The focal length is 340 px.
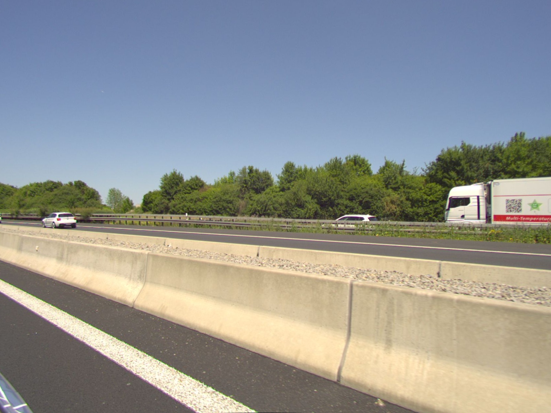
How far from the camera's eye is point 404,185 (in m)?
50.5

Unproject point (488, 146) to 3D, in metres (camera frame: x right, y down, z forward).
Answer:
(29.00, -8.01, 47.72)

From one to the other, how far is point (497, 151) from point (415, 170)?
1058 cm

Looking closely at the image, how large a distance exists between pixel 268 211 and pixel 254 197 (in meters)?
4.91

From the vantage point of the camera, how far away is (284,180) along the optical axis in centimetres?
6250

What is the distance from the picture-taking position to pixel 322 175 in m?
59.4

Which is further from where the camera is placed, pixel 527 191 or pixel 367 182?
pixel 367 182

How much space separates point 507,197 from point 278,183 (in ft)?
161

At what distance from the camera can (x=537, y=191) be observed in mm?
21736

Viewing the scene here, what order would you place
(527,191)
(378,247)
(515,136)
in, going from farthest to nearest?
(515,136)
(527,191)
(378,247)

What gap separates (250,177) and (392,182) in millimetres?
25704

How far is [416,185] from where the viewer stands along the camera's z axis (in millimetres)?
49311

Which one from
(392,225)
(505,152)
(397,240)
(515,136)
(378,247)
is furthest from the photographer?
(515,136)

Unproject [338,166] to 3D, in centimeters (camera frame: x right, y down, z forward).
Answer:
(1038, -637, 5702)

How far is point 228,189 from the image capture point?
6684 centimetres

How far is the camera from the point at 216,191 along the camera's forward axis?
68.3 m

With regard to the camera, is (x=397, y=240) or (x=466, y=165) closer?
(x=397, y=240)

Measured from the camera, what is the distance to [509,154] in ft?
144

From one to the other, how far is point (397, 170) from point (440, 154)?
238 inches

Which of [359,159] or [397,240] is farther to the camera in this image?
[359,159]

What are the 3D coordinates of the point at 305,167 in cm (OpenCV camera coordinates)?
(592, -755, 6907)

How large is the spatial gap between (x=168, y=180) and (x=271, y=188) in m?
24.8

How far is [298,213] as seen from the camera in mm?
56267
